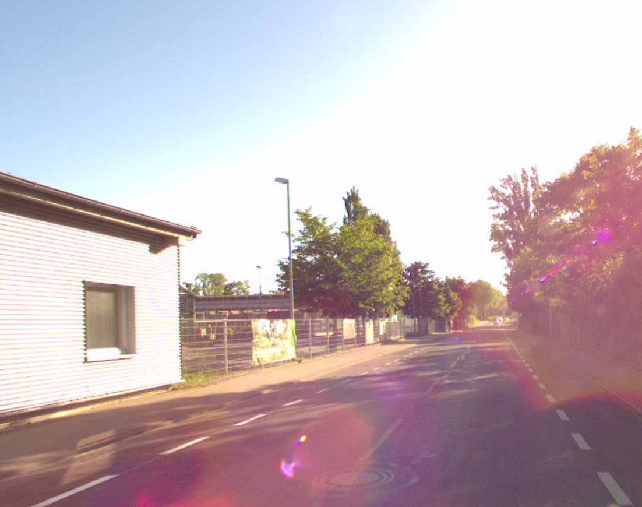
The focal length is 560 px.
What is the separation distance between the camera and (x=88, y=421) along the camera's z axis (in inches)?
416

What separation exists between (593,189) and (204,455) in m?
12.7

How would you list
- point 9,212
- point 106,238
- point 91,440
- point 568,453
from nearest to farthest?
1. point 568,453
2. point 91,440
3. point 9,212
4. point 106,238

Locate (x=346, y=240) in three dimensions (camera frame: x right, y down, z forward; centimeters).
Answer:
(158, -60, 2915)

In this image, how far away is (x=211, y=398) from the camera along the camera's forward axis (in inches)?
508

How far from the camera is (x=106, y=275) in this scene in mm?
12735

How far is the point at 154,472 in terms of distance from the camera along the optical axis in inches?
254

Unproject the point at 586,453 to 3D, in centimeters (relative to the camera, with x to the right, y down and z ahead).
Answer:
(289, 216, 554)

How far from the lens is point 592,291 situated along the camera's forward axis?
21088mm

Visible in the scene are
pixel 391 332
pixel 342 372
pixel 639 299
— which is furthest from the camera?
pixel 391 332

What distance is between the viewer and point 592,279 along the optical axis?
68.7ft

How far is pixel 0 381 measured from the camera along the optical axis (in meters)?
10.2

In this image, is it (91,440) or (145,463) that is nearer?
(145,463)

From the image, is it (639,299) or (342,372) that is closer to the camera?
(639,299)

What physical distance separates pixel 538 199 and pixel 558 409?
16040mm

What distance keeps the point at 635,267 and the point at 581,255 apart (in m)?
6.98

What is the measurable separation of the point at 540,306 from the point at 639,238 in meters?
37.6

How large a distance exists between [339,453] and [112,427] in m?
4.76

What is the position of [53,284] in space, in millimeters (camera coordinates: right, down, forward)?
(-4284, 612, 11452)

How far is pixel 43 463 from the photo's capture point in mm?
7933

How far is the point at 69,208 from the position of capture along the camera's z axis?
11513 mm

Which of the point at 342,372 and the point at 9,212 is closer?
the point at 9,212

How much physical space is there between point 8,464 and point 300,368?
1218 cm
